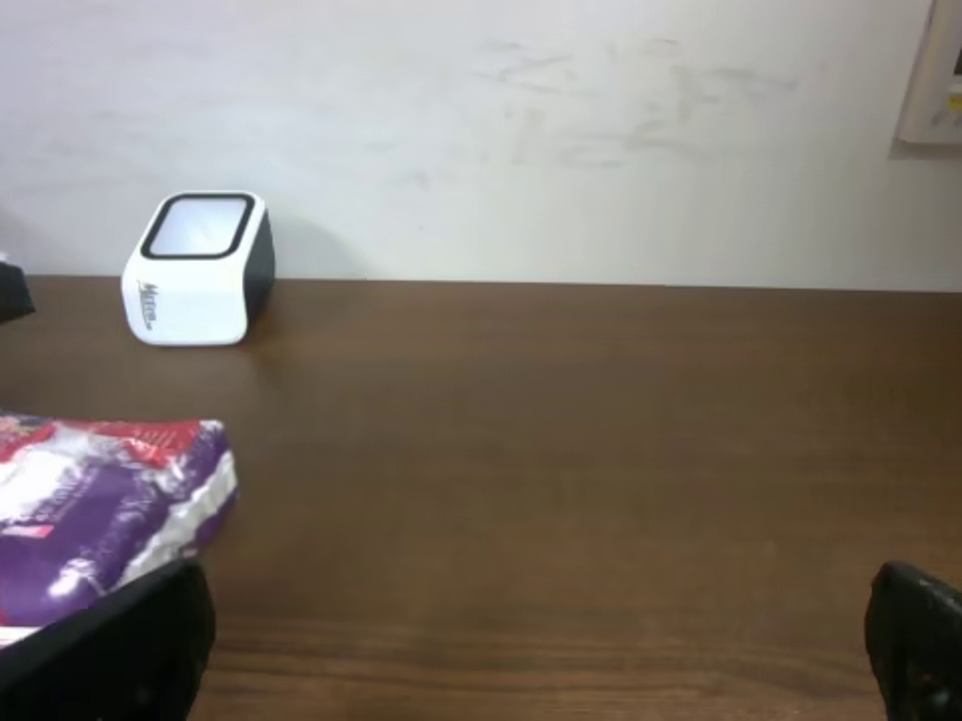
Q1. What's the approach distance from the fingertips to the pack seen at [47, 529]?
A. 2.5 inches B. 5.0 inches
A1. B

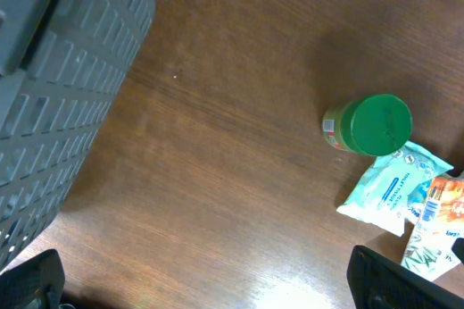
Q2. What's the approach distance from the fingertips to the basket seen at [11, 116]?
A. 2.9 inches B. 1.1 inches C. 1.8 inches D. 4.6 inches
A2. A

